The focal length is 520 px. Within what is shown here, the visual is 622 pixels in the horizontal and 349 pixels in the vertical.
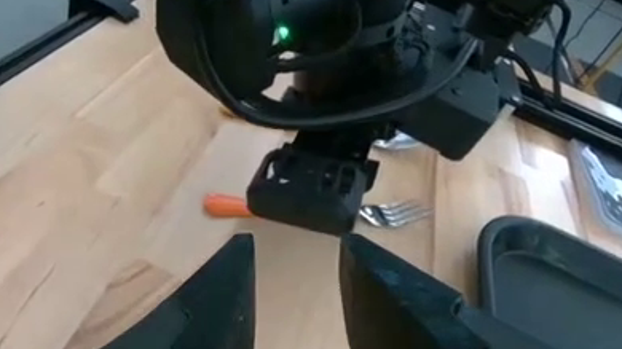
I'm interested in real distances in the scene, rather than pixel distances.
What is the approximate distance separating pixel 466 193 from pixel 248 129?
199 mm

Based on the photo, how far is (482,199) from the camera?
18.44 inches

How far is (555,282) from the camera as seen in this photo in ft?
1.36

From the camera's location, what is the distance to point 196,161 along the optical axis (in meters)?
0.36

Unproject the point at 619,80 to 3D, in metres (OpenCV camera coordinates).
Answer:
(1.889, -0.584, 3.379)

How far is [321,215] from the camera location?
0.25 metres

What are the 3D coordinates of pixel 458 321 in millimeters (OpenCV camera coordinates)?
(19, 19, 70)

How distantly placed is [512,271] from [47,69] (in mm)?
383

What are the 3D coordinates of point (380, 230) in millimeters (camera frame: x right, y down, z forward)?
(49, 40, 385)

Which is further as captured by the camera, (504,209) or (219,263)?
(504,209)

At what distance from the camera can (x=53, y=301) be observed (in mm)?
247

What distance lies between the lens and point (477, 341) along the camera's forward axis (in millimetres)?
65

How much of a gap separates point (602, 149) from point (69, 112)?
1.882ft

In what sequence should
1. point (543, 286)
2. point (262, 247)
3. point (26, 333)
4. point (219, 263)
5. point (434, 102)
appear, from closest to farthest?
1. point (219, 263)
2. point (26, 333)
3. point (434, 102)
4. point (262, 247)
5. point (543, 286)

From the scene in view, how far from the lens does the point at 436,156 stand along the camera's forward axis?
0.49m

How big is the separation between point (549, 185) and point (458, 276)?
0.21m

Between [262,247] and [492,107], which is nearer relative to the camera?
[492,107]

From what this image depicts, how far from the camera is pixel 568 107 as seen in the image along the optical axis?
0.65 metres

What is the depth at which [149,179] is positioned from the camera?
332mm

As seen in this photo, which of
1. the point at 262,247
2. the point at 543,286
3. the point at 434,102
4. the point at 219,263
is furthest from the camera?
the point at 543,286

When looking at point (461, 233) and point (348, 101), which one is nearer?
point (348, 101)

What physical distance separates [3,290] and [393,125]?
22.1 centimetres

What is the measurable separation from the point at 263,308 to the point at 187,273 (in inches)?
1.90
